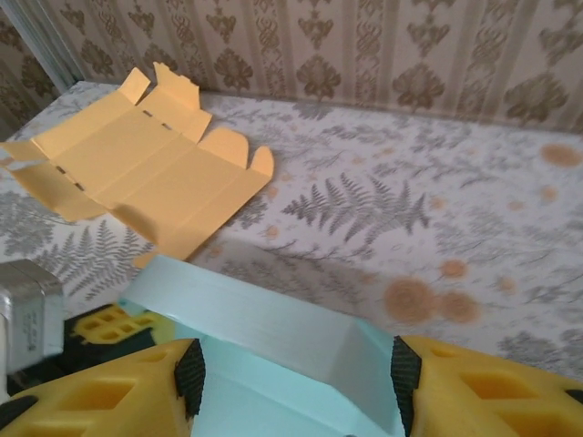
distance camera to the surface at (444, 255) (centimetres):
34.4
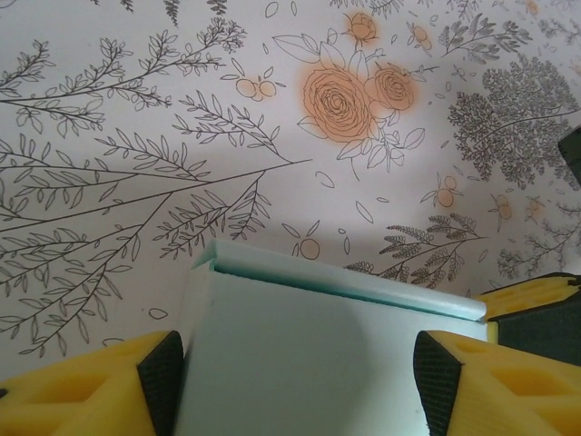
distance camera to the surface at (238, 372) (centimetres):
8.3
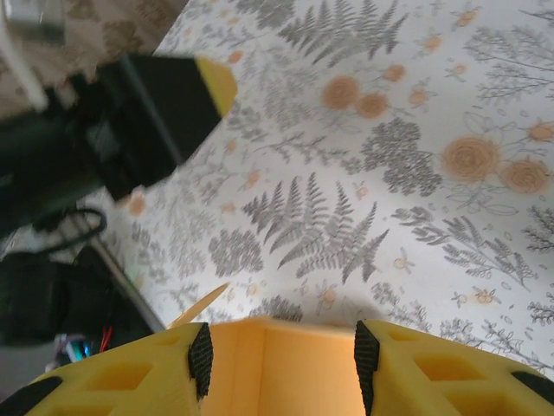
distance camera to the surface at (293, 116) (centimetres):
37.8
